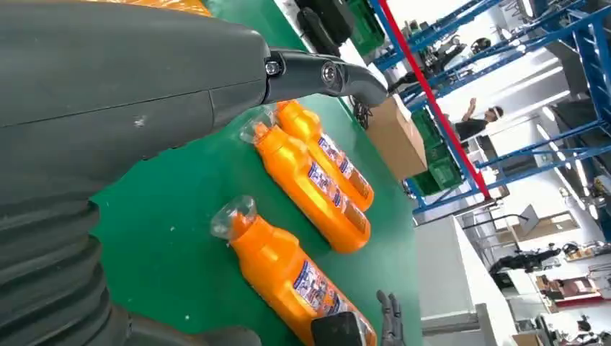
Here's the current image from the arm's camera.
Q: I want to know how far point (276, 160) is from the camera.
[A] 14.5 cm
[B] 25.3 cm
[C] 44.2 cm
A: [C] 44.2 cm
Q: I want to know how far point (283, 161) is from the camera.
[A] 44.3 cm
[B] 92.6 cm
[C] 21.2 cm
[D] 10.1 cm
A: [A] 44.3 cm
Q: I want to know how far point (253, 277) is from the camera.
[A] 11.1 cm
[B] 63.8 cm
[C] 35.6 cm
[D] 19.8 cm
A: [C] 35.6 cm
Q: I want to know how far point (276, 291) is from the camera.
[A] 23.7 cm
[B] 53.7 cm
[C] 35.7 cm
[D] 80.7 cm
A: [C] 35.7 cm
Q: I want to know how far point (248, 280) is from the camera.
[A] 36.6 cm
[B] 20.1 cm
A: [A] 36.6 cm
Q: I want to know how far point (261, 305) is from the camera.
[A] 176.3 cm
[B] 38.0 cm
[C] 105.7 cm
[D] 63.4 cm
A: [B] 38.0 cm
